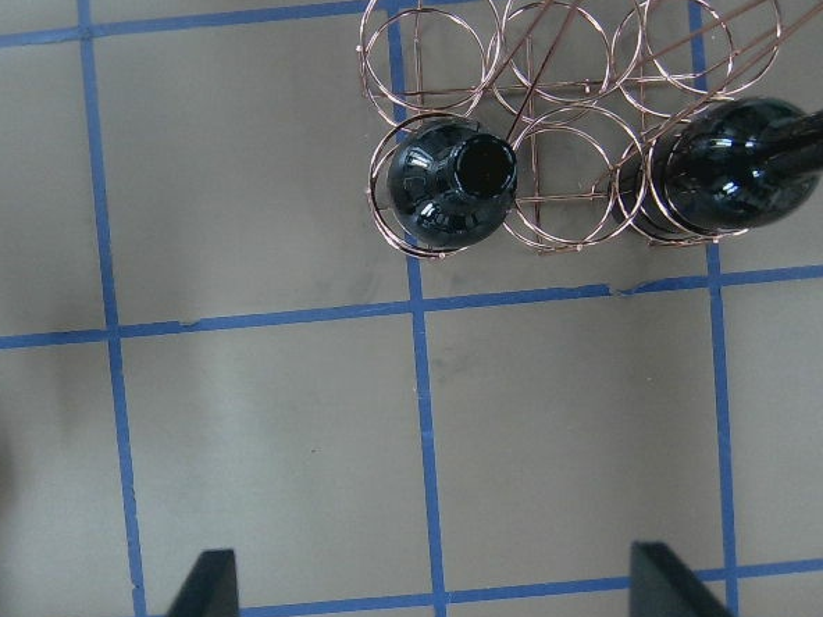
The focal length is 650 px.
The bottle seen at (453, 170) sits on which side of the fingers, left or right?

Right!

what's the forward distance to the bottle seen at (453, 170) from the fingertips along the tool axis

About 112 millimeters, forward only.

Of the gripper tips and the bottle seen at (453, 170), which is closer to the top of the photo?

The bottle seen at (453, 170) is closer to the top edge than the gripper tips.

